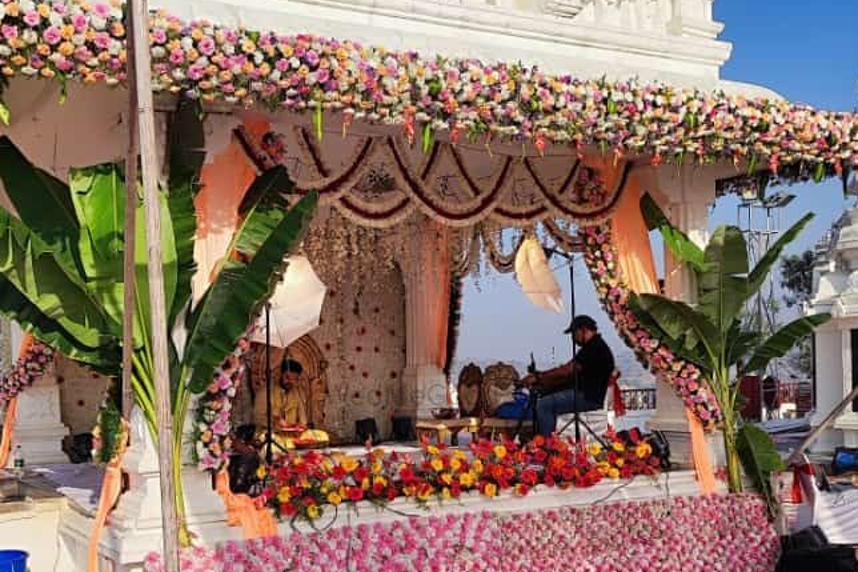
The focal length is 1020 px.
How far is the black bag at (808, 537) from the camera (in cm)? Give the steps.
Edge pixels: (780, 547), (825, 537)
Actual span: about 36.0 cm
Span in pixels = sqrt((825 - 780)^2 + (547 - 537)^2) = 46 px
Depth = focal length * actual span / span in pixels = 1020 * 36.0 / 46 = 798.3 cm
